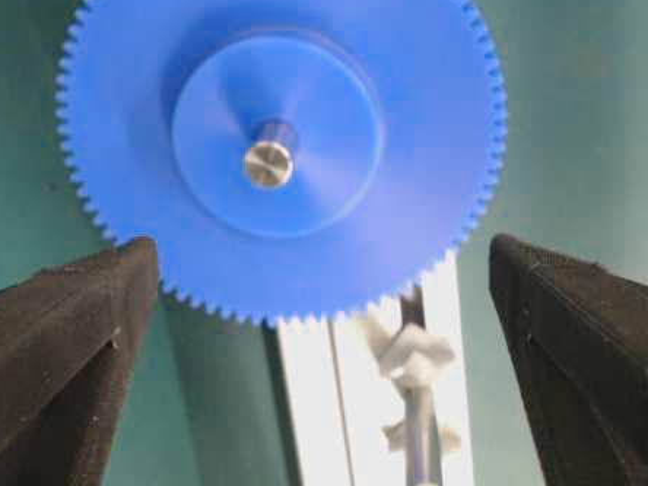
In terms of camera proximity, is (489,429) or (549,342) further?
(489,429)

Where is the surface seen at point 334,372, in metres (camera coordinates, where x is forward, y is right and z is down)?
(0.312, 0.004, 0.043)

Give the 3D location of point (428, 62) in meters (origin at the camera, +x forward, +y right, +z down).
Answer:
(0.241, 0.027, -0.047)

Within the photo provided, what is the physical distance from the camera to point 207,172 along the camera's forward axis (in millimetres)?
246

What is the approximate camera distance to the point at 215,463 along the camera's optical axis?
36.3 centimetres

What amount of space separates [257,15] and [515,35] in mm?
93

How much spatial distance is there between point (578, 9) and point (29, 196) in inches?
7.55

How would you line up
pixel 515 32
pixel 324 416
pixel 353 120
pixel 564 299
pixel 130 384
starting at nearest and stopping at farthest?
pixel 564 299 < pixel 353 120 < pixel 515 32 < pixel 324 416 < pixel 130 384

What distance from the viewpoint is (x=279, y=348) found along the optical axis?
339 millimetres

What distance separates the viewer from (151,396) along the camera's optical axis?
352 millimetres

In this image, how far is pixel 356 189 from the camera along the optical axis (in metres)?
0.248

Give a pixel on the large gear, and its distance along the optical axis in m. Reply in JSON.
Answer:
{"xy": [282, 108], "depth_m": 0.238}

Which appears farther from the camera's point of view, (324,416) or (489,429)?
(489,429)

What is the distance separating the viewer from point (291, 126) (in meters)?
0.240

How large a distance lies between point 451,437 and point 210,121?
0.144m

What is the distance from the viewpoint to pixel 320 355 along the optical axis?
31.0 centimetres

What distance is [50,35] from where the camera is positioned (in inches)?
11.65

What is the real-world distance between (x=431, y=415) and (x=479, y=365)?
4.8 cm

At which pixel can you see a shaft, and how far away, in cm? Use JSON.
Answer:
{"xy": [269, 164], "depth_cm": 22.7}
